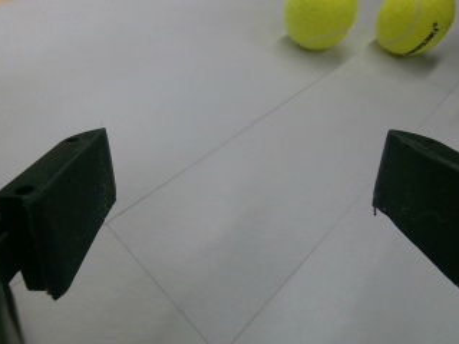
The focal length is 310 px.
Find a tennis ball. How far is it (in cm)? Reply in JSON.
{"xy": [319, 19], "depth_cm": 27.1}
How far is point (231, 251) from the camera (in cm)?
17.1
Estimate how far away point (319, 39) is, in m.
0.28
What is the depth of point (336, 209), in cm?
19.5
